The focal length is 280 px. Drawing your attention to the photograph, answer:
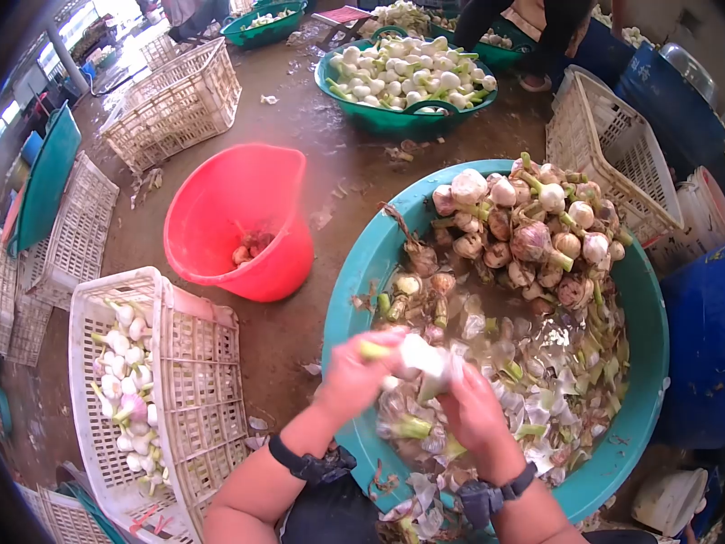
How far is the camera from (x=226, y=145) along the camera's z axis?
86.3 centimetres

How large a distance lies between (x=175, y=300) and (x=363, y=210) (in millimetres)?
494

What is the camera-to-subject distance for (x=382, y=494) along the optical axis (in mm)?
299

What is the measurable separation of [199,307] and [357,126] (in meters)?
0.64

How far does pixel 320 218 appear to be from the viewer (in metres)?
0.69

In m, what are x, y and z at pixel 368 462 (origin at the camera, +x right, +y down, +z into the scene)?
(0.003, 0.264, 0.322)

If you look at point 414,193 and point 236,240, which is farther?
point 236,240

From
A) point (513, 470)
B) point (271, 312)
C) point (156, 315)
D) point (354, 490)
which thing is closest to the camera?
point (513, 470)

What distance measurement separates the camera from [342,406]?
0.27 metres

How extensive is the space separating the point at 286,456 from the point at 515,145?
3.414ft

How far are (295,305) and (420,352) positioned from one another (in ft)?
1.27

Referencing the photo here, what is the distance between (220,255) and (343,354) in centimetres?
46.3

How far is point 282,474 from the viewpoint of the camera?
24.1 centimetres

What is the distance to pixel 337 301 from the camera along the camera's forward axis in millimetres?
401

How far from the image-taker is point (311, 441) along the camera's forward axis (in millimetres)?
260

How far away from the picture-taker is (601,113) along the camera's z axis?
622 mm

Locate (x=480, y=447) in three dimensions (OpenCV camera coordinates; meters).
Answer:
(0.130, 0.201, 0.250)

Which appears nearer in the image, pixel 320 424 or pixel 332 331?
pixel 320 424

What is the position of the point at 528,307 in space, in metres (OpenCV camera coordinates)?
(0.330, 0.070, 0.482)

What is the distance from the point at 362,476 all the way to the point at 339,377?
0.18m

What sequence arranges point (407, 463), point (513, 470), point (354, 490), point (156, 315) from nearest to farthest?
point (513, 470) → point (354, 490) → point (156, 315) → point (407, 463)

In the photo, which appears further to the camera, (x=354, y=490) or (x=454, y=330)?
(x=454, y=330)

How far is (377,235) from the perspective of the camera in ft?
1.42
